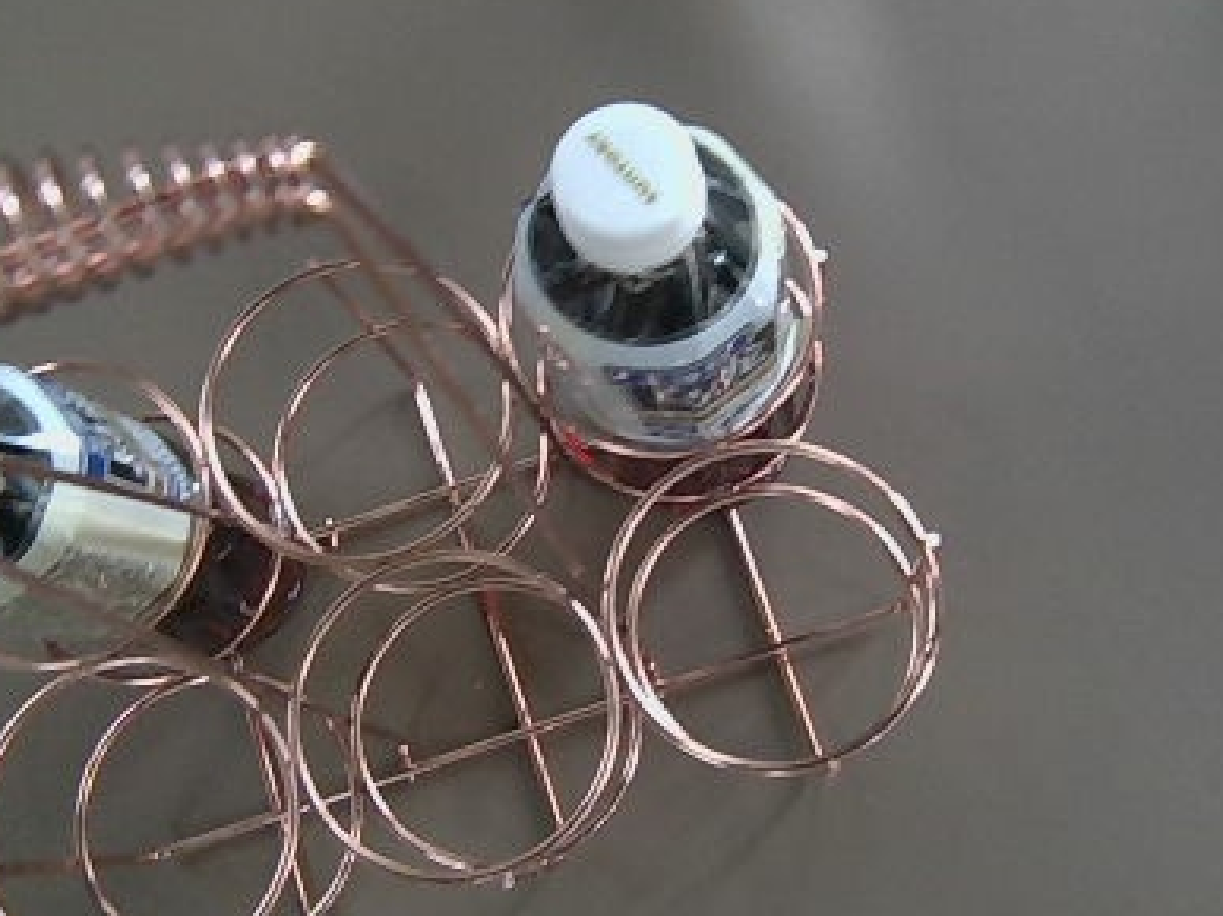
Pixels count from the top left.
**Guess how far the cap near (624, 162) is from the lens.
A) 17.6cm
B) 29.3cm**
B)

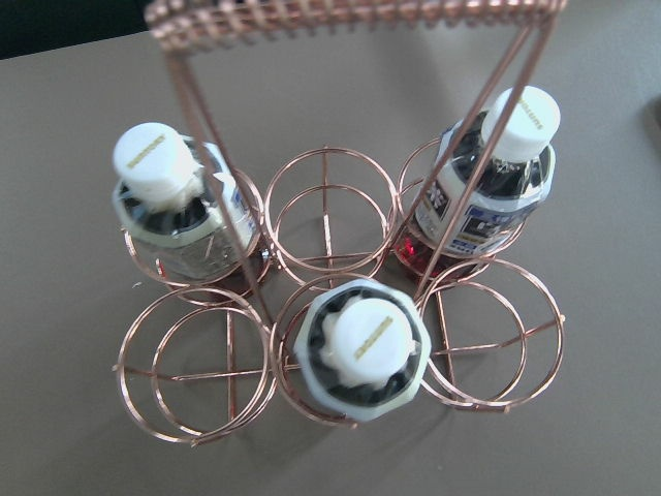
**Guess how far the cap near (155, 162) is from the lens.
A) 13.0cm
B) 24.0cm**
B)

